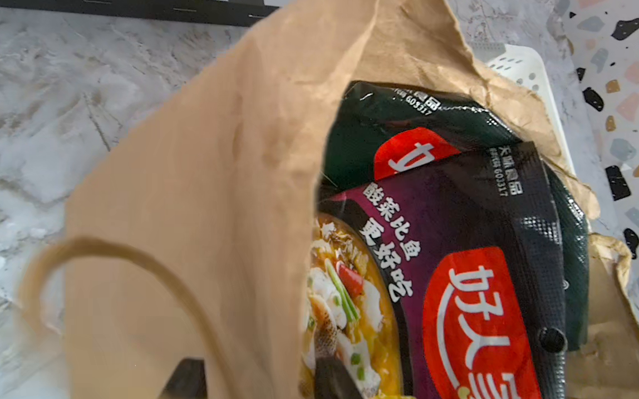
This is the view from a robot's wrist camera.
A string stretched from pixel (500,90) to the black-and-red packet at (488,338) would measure 10.2 cm.
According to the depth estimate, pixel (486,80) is 14.6 cm from the camera.
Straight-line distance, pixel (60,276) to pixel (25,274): 2.4 cm.
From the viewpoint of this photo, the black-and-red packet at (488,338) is 18.5 cm away.
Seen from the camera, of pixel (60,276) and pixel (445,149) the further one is pixel (60,276).
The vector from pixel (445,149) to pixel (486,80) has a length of 4.8 cm.
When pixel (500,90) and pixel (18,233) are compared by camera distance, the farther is pixel (18,233).
